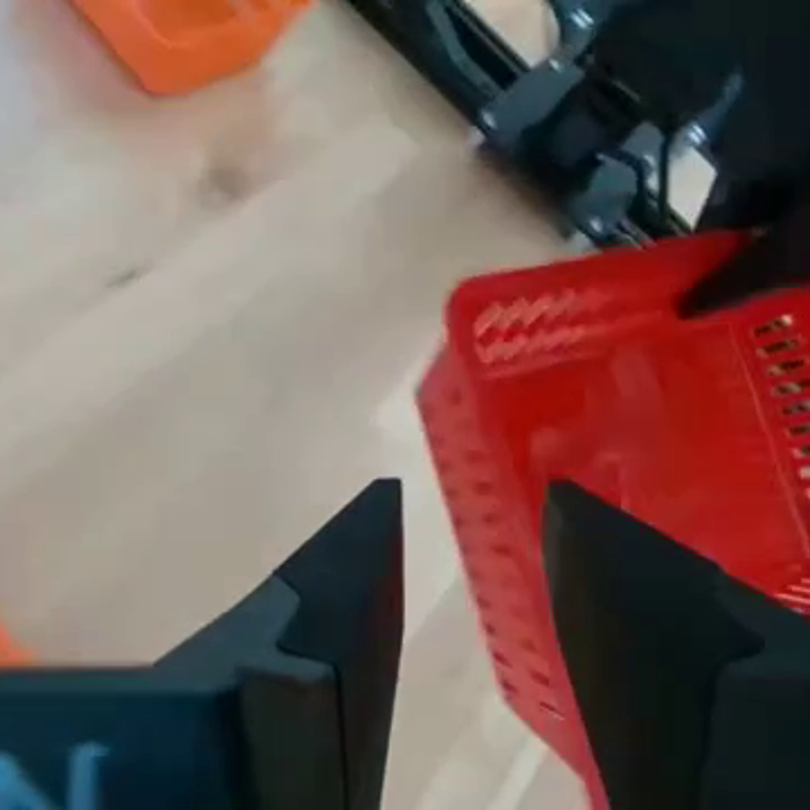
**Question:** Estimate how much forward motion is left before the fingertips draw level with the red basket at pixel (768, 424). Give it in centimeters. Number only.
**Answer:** 12.5

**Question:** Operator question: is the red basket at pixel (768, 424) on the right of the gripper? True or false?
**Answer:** True.

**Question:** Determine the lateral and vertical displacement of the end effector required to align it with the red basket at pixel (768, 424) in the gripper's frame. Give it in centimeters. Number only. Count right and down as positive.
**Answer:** (11.1, 3.5)

